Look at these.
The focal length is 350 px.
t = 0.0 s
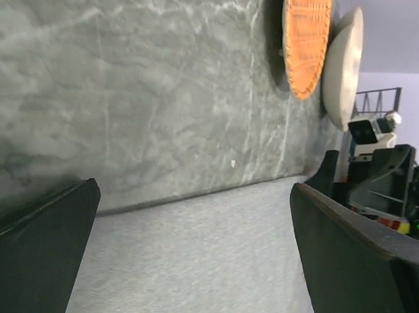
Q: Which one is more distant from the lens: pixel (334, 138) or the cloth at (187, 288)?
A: Pixel (334, 138).
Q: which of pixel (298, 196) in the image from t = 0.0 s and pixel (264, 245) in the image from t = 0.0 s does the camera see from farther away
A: Pixel (264, 245) in the image from t = 0.0 s.
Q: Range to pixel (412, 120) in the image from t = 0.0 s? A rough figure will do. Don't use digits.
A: Nine hundred forty-four millimetres.
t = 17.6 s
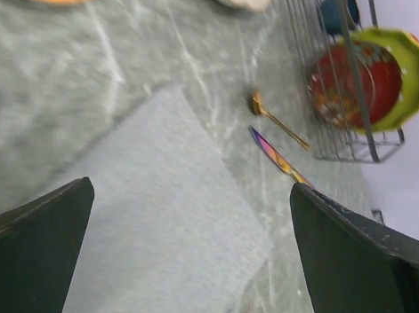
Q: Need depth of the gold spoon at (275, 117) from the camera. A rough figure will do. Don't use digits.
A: Five hundred fifty-nine millimetres.
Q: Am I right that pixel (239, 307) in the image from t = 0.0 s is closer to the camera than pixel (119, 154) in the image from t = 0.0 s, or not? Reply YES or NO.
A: NO.
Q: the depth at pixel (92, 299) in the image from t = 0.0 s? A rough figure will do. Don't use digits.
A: One hundred sixty-six millimetres.
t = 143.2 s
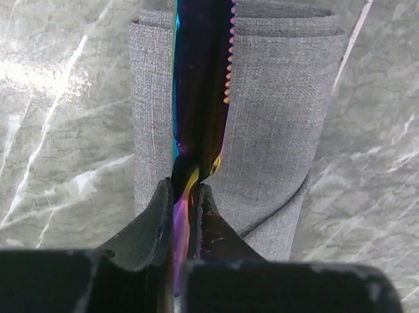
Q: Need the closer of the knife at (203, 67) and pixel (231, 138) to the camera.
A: The knife at (203, 67).
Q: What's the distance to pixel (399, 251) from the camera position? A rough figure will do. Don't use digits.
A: Two hundred forty-six millimetres.
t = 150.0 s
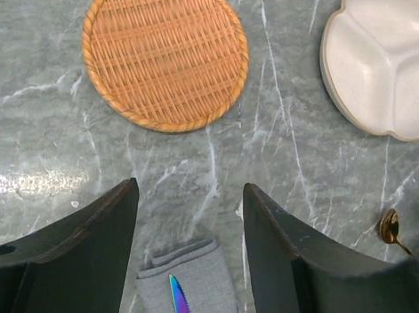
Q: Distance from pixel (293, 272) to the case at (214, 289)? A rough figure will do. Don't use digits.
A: Three hundred twenty-six millimetres.
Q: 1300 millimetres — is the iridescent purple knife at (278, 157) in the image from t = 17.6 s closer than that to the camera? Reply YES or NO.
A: YES.
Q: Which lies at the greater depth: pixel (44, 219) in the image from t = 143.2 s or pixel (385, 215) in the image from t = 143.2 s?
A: Pixel (385, 215) in the image from t = 143.2 s.
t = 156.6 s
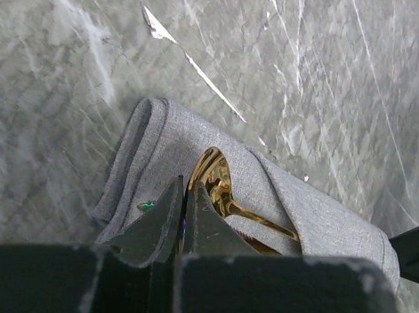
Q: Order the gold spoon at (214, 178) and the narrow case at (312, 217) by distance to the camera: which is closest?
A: The gold spoon.
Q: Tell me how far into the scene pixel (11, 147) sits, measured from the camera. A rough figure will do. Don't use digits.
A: One hundred fifty-nine millimetres.
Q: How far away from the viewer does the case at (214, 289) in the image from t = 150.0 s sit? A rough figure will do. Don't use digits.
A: Three hundred seventy-one millimetres.
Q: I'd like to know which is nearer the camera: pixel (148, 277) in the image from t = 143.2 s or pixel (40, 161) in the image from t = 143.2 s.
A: Pixel (148, 277) in the image from t = 143.2 s.
